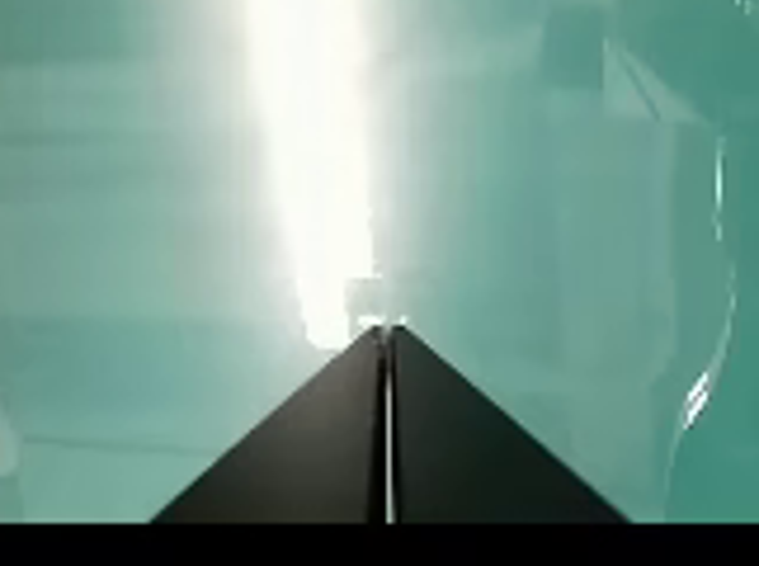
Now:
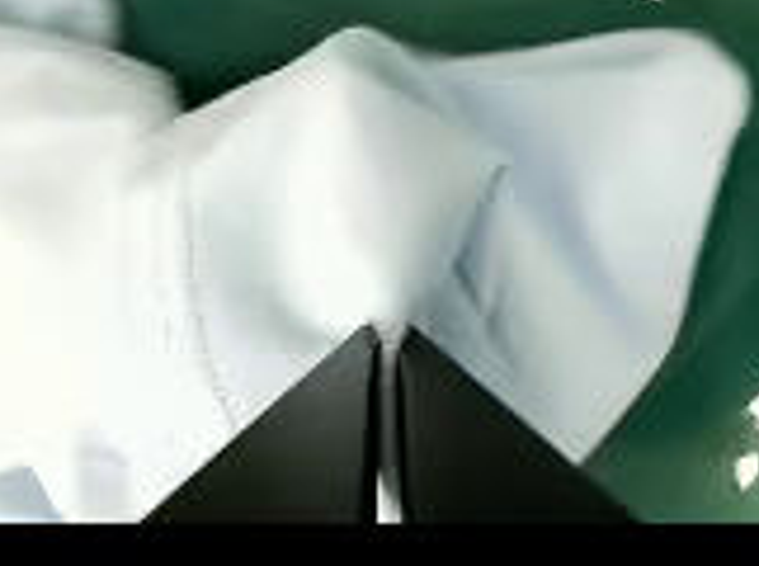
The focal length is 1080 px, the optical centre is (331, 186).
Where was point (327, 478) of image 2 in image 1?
on the gripper
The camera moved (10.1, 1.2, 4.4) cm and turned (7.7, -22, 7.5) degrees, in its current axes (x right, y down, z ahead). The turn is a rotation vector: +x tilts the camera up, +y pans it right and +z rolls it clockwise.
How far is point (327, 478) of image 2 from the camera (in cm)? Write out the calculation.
Match in image 1: it moves with the camera, so can't triangulate
Estimated depth: about 13.7 cm
